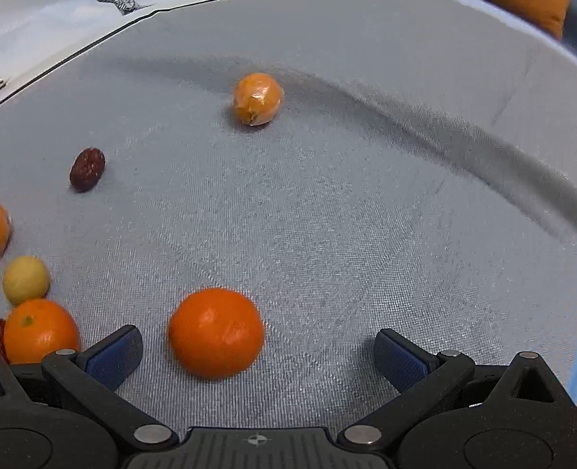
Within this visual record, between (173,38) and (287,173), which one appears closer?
(287,173)

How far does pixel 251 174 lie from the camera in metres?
0.211

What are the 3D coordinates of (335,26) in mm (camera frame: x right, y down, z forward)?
(62, -255, 383)

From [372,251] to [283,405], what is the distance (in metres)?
0.089

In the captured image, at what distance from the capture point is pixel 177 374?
0.136m

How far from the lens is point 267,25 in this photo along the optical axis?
1.213 ft

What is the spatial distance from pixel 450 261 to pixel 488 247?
0.032m

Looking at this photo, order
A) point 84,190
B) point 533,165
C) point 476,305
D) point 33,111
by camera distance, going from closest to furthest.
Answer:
point 476,305 < point 84,190 < point 533,165 < point 33,111

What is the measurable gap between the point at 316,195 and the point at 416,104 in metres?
0.132

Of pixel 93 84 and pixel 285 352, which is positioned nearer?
pixel 285 352

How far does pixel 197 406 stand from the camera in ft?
0.422

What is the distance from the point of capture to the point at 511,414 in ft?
0.184

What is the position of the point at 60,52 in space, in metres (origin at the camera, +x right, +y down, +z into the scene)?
(-0.273, -0.229, 0.329)

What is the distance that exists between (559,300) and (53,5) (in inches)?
24.00

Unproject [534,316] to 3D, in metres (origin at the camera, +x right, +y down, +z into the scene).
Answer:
(0.138, 0.043, 0.160)

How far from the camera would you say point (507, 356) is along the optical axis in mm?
146

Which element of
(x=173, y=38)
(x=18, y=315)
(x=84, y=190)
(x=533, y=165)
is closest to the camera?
(x=18, y=315)

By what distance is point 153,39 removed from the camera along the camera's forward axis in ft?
1.104

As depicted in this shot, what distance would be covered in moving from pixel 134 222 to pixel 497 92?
371 millimetres

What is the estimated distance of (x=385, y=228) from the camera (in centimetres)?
19.0

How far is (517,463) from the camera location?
4.2cm

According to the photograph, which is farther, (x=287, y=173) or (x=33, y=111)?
(x=33, y=111)

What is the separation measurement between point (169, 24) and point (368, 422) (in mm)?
457
